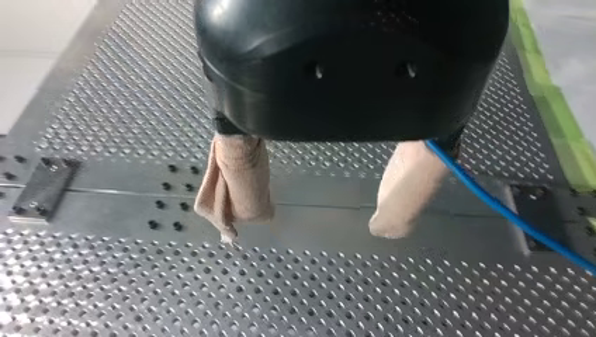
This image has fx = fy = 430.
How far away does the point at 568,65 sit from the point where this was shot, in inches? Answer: About 29.0 in.
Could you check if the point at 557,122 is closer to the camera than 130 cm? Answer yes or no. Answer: yes
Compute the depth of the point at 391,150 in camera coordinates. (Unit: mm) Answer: It's about 603 mm away.
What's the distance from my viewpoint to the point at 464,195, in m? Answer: I'd say 0.553 m.
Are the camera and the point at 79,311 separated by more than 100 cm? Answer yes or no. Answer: no
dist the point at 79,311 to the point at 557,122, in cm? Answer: It's about 68.2 cm.
